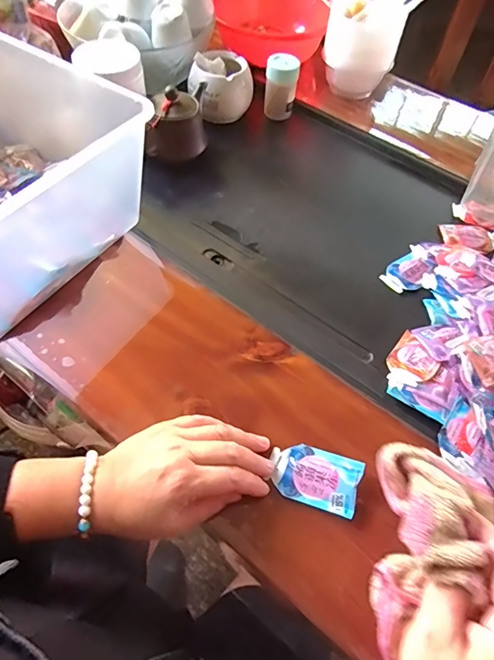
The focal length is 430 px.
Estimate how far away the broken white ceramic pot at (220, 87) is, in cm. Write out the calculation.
Endpoints: (220, 50), (220, 124)
True span ~ 11.4 cm
Apparent span = 124 - 50 = 74 px
Distance = focal length * true span / apparent span = 430 * 11.4 / 74 = 66.2 cm
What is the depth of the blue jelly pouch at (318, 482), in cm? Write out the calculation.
Endpoints: (270, 457), (359, 485)
True span ~ 8.0 cm
Apparent span = sqrt((359 - 270)**2 + (485 - 457)**2) = 93 px
Distance = focal length * true span / apparent span = 430 * 8.0 / 93 = 37.0 cm
